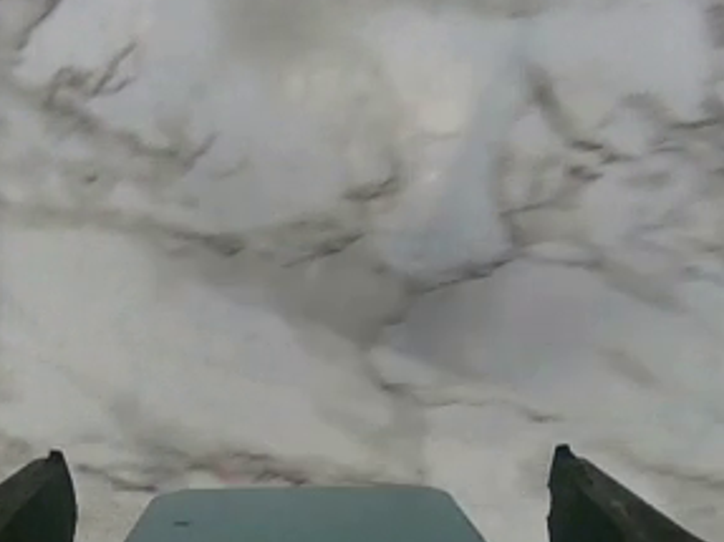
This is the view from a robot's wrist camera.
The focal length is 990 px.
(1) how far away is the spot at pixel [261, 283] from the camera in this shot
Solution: Approximately 0.286 metres.
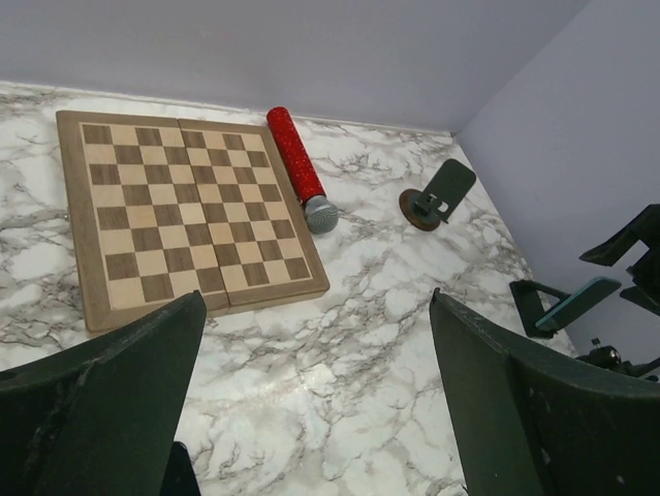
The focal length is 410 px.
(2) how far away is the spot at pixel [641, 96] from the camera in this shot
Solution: Approximately 0.702 metres.
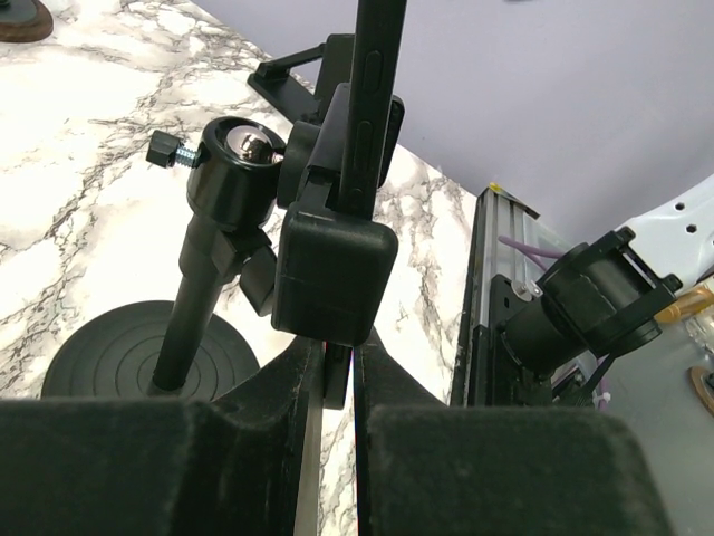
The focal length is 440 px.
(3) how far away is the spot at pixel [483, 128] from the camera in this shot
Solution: Approximately 0.602 metres.
